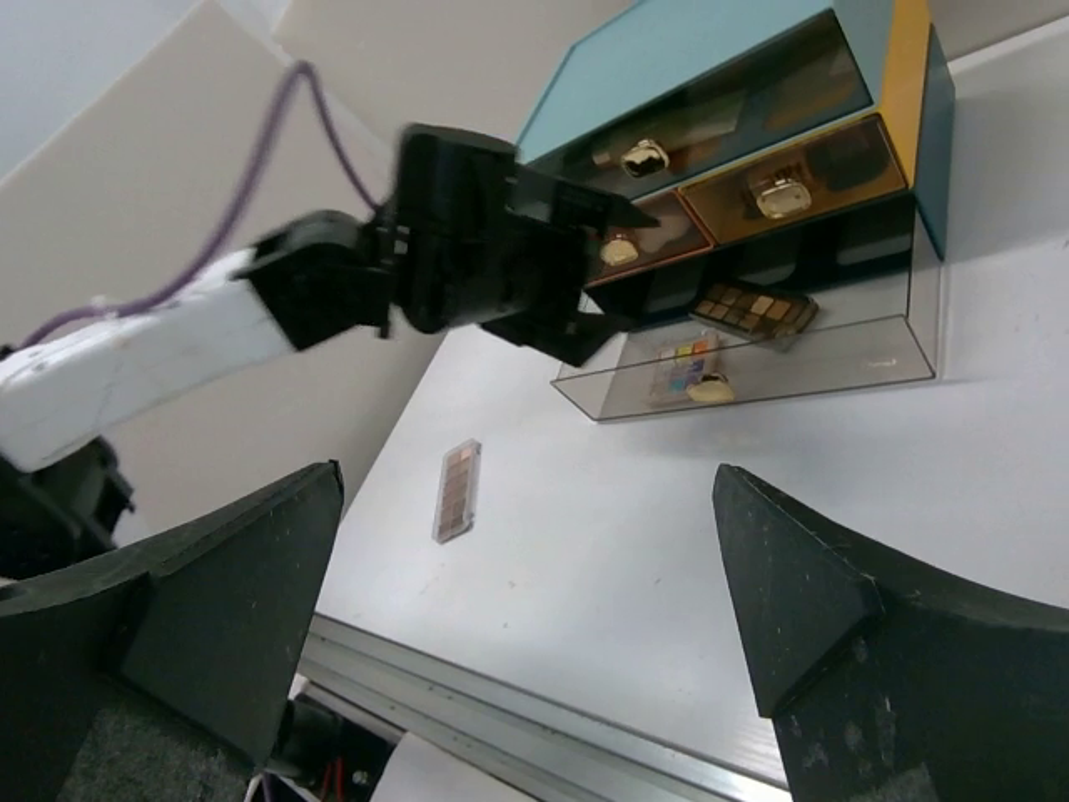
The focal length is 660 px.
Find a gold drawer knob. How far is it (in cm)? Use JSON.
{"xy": [647, 157], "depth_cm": 52.0}
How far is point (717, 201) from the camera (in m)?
0.545
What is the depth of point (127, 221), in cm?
81.6
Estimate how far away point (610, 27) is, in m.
0.679
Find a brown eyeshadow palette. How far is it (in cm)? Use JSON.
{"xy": [747, 309], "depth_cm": 61.8}
